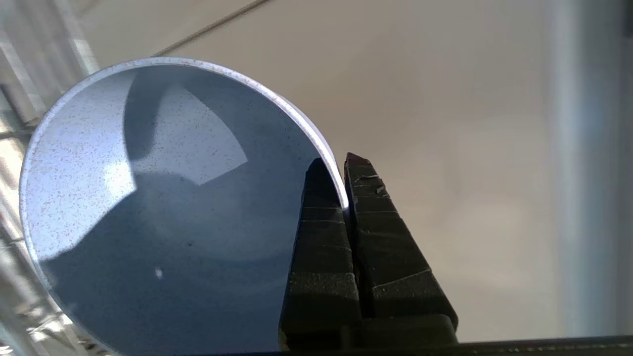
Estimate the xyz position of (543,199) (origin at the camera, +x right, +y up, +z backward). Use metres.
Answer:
(0.142, -0.011, -0.197)

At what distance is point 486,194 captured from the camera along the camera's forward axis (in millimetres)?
215

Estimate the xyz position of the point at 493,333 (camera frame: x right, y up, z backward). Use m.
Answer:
(0.147, -0.124, -0.260)

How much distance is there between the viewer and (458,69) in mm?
190

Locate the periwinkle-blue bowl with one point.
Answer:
[149,207]

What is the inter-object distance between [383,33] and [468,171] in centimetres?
10.6

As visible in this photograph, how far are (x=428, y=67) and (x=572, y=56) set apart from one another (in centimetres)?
7.1

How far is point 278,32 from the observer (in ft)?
0.767

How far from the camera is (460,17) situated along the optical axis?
0.179 m

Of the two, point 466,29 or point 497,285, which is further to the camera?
point 497,285

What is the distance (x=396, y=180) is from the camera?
0.241 metres

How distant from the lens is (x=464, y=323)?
26.8cm

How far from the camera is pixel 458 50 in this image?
0.186 m

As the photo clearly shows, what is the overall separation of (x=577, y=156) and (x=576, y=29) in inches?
2.58

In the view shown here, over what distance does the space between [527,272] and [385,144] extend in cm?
13.4

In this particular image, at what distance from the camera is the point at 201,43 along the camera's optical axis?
0.271m
